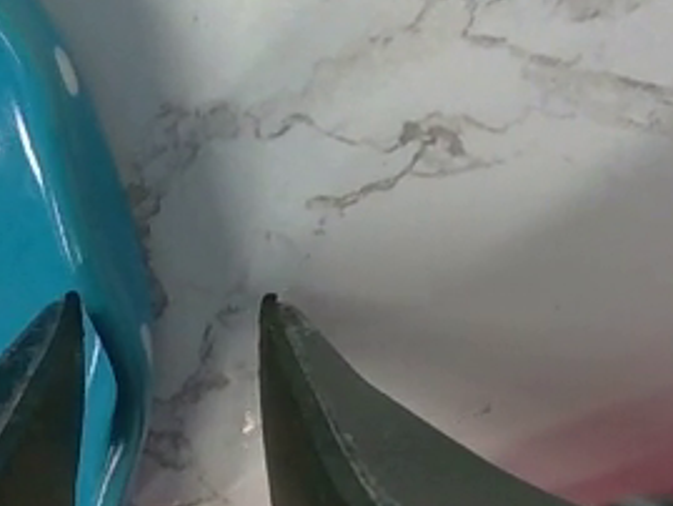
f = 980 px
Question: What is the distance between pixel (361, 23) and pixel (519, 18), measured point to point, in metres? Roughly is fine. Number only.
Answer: 0.02

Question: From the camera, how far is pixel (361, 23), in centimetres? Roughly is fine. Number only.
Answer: 13

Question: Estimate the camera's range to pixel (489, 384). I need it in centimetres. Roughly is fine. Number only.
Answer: 15

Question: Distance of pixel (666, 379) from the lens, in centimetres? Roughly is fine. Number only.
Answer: 14

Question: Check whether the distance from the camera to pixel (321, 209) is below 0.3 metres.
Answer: Yes

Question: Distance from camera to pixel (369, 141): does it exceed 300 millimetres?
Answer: No

